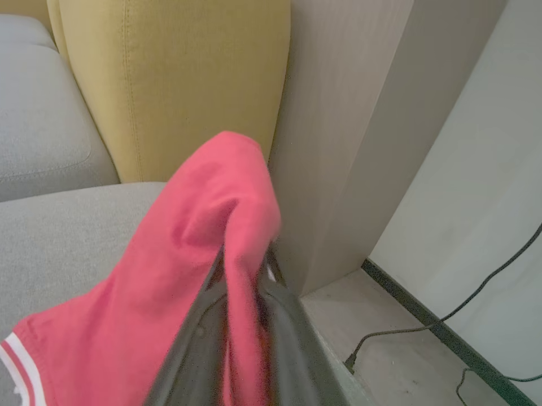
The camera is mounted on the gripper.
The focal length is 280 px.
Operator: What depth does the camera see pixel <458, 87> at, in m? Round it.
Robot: 0.49 m or so.
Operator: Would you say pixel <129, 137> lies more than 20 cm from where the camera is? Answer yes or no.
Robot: Yes
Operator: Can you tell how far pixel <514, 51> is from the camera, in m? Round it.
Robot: Pixel <514, 51> sits about 0.44 m away.
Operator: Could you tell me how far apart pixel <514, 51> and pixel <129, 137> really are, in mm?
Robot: Just about 603 mm.
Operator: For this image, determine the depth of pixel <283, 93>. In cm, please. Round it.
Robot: 54 cm, roughly.
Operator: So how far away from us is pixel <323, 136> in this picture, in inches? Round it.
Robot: Close to 19 in.
